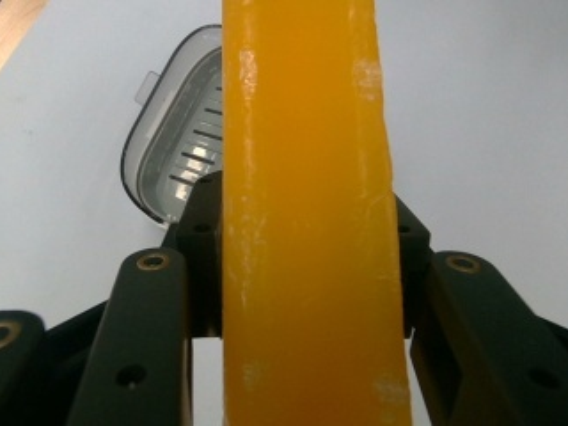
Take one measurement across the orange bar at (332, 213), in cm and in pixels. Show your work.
True span ≈ 3.3 cm
Edges: (224, 213), (394, 213)
Span in pixels = 394 − 224 = 170 px
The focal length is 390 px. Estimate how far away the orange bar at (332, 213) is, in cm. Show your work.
Distance = focal length × true span / span in pixels = 390 × 3.3 / 170 = 7.6 cm
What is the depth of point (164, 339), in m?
0.058
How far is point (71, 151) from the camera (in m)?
0.279
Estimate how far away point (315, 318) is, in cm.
7.1
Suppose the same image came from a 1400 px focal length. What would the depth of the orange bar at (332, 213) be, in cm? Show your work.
Distance = focal length × true span / span in pixels = 1400 × 3.3 / 170 = 27.2 cm
